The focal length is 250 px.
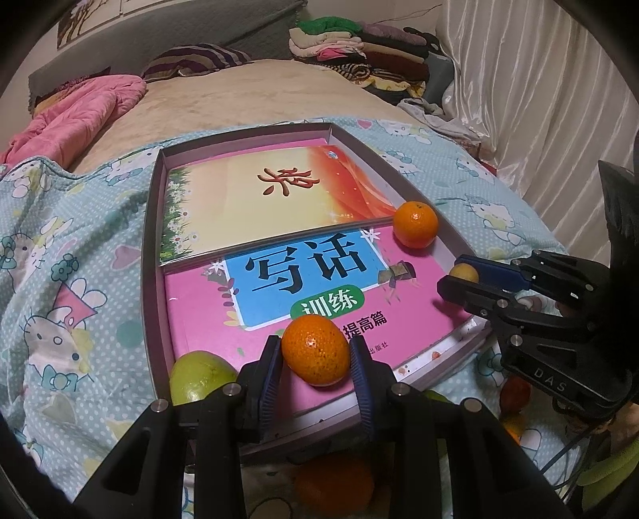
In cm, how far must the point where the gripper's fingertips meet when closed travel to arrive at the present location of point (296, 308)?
3.4

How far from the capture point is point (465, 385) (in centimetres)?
13.3

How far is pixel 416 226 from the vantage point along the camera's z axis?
0.587 ft

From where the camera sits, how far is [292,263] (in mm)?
176

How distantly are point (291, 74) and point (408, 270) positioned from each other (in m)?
0.994

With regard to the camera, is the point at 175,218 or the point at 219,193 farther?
the point at 219,193

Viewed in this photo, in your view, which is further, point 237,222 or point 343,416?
point 237,222

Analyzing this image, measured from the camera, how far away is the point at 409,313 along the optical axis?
0.164m

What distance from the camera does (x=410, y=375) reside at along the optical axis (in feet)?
0.451

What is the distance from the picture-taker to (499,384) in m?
0.134

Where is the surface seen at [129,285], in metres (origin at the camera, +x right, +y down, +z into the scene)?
(-0.139, 0.005, 0.143)

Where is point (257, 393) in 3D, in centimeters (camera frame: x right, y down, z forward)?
(-2.1, 4.0, 7.8)

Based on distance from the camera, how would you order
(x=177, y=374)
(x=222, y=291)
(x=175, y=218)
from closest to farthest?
(x=177, y=374), (x=222, y=291), (x=175, y=218)

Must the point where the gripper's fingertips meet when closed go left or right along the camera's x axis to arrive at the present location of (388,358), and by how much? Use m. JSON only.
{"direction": "right", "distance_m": 0.045}

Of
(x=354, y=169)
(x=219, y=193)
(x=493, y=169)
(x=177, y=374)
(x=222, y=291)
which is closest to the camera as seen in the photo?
(x=177, y=374)

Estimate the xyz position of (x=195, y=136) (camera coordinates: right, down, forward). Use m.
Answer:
(-0.177, -0.208, 0.282)

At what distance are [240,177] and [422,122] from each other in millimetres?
1308

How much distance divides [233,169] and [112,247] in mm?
143

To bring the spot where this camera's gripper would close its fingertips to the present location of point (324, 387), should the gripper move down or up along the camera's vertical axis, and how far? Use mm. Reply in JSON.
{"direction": "down", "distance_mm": 26}

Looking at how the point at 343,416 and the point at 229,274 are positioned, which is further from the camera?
the point at 229,274

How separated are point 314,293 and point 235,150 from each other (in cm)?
21.0

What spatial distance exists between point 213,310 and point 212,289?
0.017 meters

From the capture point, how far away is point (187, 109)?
390mm

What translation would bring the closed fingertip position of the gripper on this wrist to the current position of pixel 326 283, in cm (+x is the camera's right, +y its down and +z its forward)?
(0.6, -3.2, 3.9)

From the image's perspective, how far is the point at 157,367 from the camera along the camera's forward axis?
0.099 meters

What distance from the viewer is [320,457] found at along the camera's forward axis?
0.101m

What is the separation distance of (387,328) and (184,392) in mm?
125
